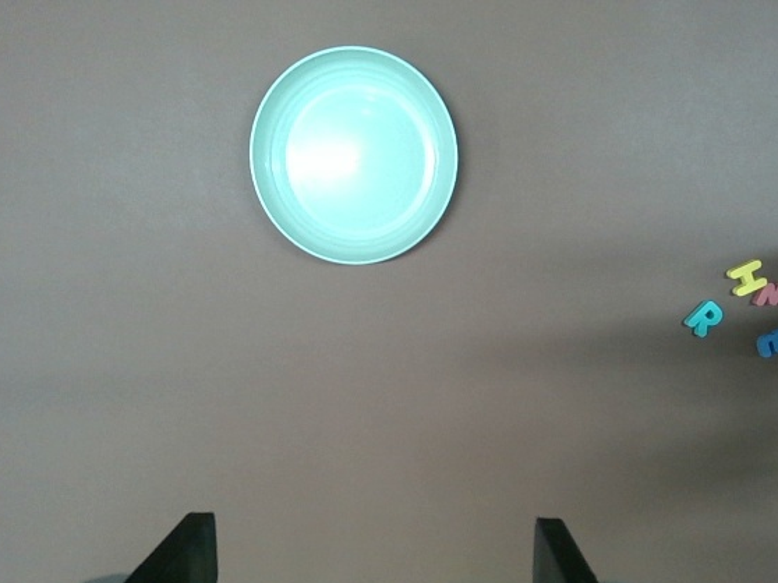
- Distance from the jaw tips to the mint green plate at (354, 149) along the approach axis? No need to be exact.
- 39 centimetres
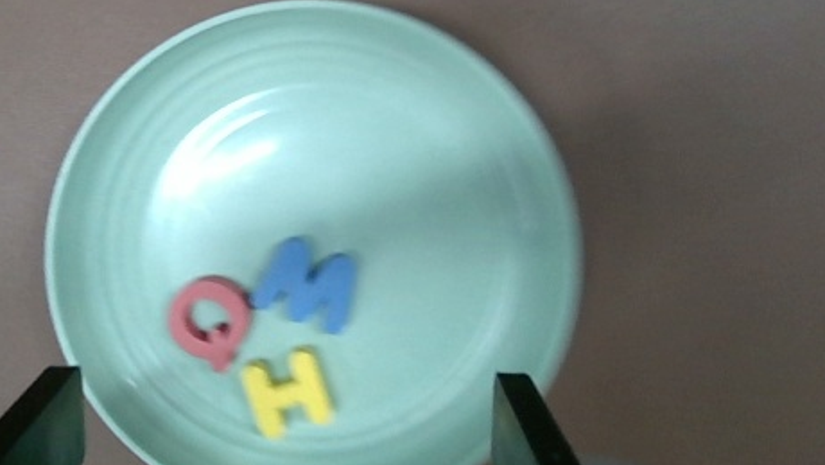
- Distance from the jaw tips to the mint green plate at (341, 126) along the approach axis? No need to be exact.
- 12 centimetres
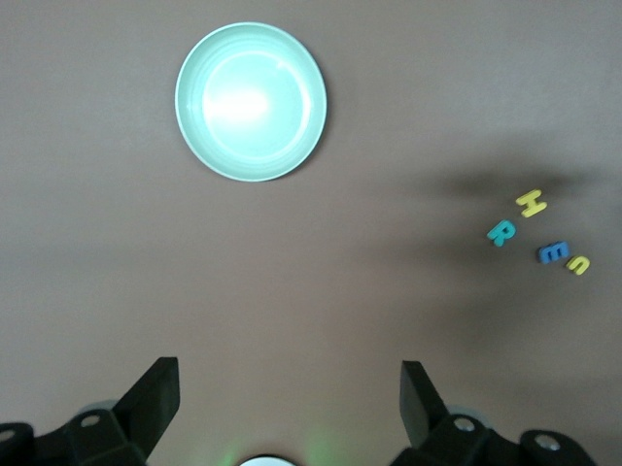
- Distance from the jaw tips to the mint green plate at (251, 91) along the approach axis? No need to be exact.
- 37 centimetres
